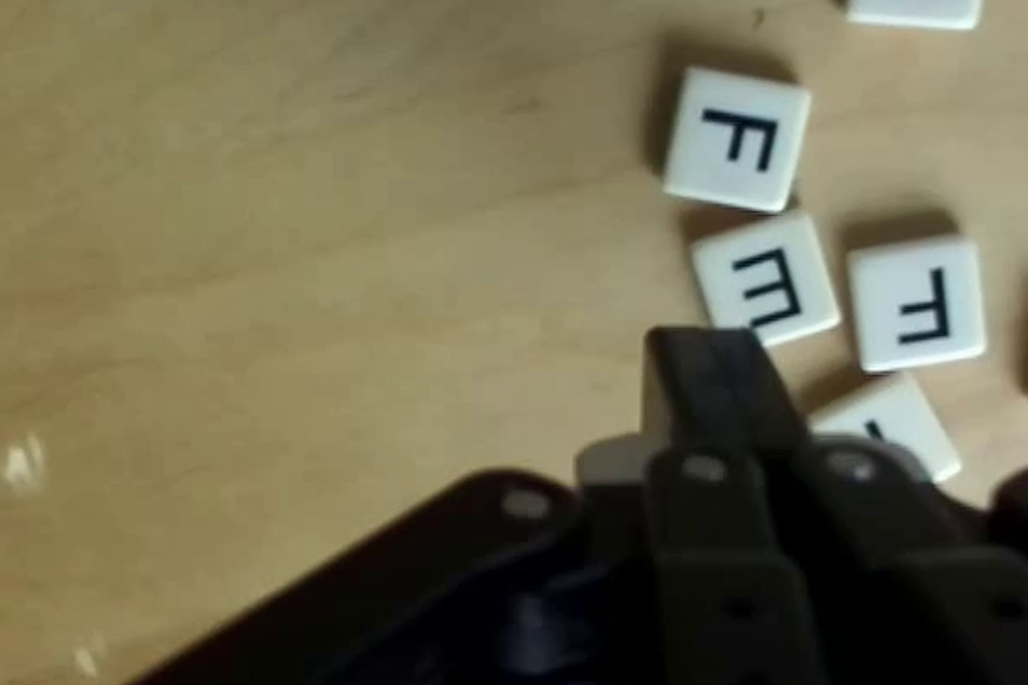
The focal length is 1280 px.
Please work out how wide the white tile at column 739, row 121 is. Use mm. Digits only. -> 19
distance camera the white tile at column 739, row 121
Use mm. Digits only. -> 185
